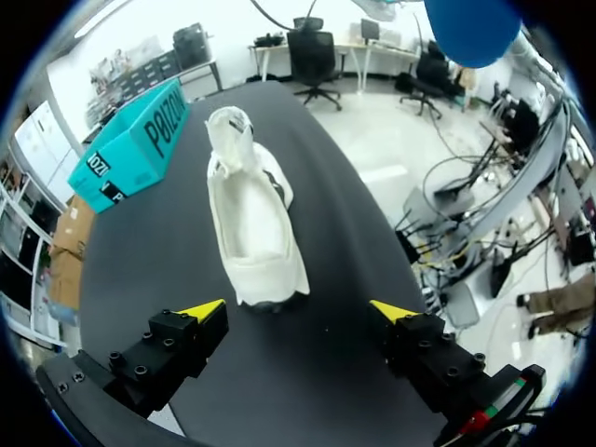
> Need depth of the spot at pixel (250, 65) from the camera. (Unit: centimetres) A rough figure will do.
203cm
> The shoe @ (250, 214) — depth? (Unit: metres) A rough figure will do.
0.21m
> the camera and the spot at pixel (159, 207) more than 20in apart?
no
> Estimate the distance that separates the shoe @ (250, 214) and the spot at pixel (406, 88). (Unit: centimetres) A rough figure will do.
353cm
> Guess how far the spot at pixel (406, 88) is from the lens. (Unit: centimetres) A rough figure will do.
224cm
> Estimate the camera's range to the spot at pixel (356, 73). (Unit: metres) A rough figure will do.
2.47m
